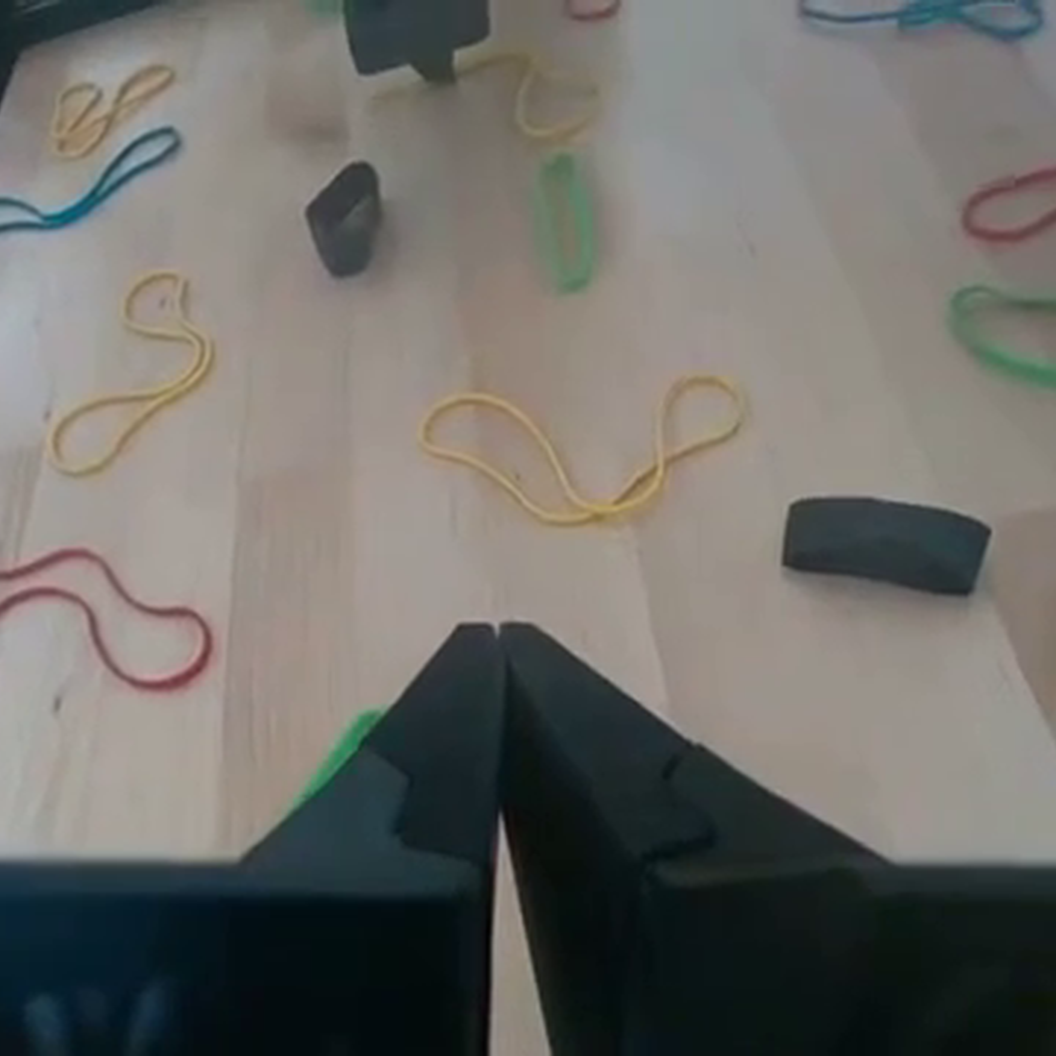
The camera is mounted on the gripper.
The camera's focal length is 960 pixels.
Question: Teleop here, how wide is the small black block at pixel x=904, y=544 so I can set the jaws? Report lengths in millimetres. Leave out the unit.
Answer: 22

